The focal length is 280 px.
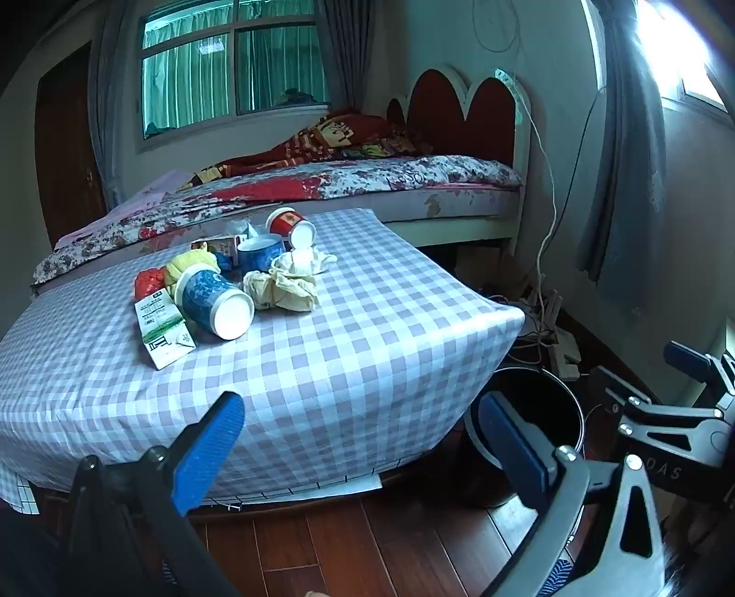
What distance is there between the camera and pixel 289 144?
1561 mm

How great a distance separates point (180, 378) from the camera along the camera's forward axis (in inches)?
9.13

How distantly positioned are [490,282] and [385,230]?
0.782m

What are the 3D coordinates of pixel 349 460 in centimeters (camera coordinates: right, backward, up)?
(-1.2, -34.3, -19.9)

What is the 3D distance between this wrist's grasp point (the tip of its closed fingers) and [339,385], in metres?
0.123

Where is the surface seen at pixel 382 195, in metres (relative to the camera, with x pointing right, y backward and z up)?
(0.070, -0.774, 0.343)

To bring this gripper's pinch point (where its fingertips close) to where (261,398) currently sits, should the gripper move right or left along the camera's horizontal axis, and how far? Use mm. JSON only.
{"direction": "left", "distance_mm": 86}

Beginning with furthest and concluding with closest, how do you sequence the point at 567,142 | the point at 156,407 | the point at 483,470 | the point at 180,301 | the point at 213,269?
the point at 567,142 > the point at 483,470 > the point at 213,269 > the point at 180,301 > the point at 156,407

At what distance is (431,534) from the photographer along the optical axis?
423 mm

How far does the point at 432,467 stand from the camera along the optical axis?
54.7cm

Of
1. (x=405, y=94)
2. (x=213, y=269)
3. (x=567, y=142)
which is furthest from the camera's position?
(x=405, y=94)

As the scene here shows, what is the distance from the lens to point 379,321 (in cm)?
29.0

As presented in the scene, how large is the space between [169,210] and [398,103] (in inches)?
69.63

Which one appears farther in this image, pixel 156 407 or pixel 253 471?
pixel 253 471

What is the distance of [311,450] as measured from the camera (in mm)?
293

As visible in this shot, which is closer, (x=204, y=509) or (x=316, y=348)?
(x=316, y=348)

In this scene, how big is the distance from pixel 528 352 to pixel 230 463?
3.014 feet

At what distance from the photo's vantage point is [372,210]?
2.602 feet

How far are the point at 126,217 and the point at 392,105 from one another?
6.314ft

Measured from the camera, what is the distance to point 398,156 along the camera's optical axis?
1382mm

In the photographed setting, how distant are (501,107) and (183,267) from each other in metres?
1.261

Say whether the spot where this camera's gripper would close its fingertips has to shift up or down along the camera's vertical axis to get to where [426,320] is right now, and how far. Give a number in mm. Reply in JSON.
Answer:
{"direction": "up", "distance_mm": 27}

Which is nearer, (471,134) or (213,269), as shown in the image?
(213,269)

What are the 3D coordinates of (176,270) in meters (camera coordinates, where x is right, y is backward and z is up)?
(-0.246, -0.319, 0.057)

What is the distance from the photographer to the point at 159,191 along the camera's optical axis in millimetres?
1276

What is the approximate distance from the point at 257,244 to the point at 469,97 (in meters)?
1.295

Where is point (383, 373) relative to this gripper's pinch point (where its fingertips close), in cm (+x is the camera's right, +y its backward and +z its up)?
(2.4, -12.8, -2.2)
